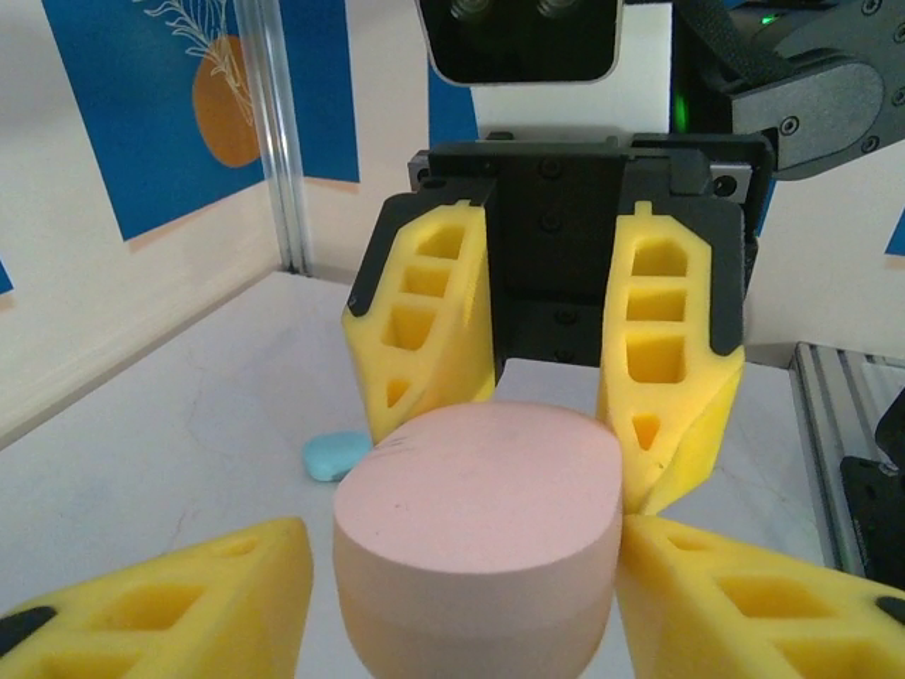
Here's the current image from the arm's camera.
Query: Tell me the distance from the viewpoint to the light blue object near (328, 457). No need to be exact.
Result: 48 centimetres.
